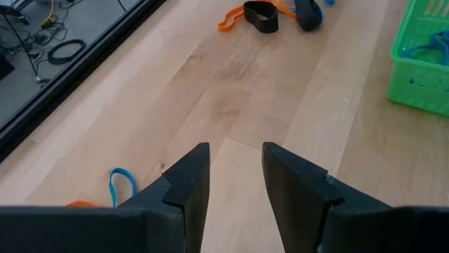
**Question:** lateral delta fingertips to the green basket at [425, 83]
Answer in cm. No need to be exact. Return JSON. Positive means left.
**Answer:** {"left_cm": -14}

